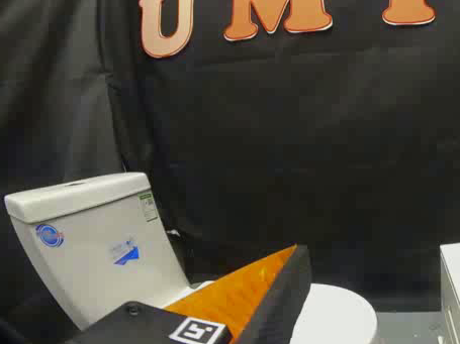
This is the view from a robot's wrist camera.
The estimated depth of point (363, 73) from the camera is 0.945 meters.
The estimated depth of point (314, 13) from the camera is 0.975 meters.
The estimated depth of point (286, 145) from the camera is 1.147 meters.
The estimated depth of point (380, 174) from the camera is 1.006 meters.
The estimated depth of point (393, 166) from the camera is 0.976 meters.
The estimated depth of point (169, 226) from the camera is 1.656 meters.
